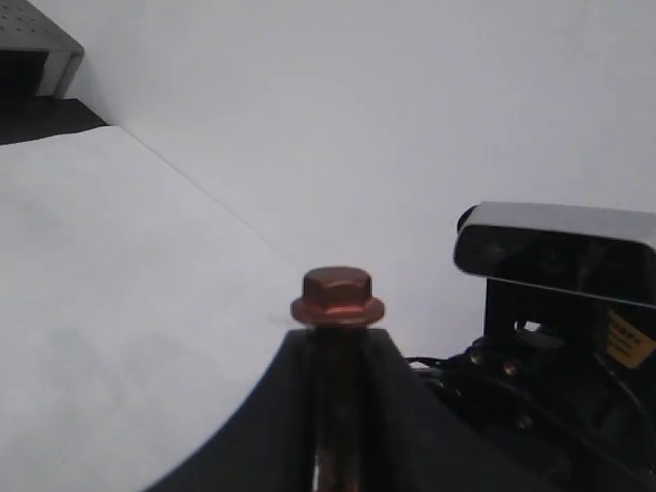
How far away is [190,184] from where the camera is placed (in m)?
0.727

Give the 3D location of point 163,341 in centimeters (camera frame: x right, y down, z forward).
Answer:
(-15.5, 9.0, 49.8)

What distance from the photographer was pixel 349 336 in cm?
10.6

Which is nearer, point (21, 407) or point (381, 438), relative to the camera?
point (381, 438)

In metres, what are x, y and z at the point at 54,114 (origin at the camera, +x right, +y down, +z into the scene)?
(-0.350, -0.169, 0.665)

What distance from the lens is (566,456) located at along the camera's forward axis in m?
0.174

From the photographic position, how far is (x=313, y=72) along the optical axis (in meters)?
0.614

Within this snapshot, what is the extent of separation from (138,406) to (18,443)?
9.1 cm

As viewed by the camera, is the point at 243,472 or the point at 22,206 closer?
the point at 243,472

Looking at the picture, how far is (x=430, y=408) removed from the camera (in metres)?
0.084

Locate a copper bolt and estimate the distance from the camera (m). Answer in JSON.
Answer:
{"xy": [337, 299], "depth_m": 0.109}

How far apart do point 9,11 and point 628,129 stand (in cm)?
74.2

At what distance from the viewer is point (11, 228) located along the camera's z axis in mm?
485

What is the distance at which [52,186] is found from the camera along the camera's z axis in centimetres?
55.7

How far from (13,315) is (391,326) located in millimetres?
441

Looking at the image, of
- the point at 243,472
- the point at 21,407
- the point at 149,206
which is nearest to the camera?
the point at 243,472

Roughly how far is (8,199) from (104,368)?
20.5 cm

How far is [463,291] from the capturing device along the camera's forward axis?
25.75 inches
